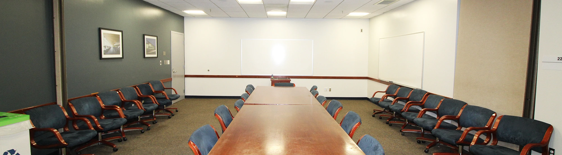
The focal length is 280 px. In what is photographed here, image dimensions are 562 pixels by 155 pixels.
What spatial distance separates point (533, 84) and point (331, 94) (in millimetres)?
5616

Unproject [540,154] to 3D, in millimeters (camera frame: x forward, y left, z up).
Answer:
(2943, -2756, -818)

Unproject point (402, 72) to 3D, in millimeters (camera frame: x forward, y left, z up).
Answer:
(6203, -2724, 123)

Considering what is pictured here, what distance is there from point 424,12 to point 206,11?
5044mm

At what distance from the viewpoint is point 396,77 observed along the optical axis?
651cm

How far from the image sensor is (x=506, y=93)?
3410mm

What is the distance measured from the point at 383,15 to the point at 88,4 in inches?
253

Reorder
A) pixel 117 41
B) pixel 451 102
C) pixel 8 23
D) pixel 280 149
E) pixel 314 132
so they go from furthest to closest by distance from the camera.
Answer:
pixel 117 41 → pixel 451 102 → pixel 8 23 → pixel 314 132 → pixel 280 149

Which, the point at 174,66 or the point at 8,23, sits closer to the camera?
the point at 8,23

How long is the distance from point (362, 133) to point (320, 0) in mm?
2729

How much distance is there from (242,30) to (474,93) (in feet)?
19.8

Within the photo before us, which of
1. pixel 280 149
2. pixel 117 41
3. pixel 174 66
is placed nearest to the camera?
pixel 280 149

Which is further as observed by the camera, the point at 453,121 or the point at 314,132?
the point at 453,121

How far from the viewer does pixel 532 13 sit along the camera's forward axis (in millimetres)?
3035

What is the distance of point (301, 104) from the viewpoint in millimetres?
3918

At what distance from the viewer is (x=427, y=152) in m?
3.90

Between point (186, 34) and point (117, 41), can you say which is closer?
point (117, 41)

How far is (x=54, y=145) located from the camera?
3039mm

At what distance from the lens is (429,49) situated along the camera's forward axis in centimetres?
512

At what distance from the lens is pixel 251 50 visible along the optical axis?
327 inches

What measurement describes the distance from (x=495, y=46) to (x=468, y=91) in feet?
2.60

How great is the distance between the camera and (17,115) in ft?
8.70

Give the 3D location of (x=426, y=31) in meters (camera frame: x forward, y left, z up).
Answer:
(5.21, -2.74, 0.86)
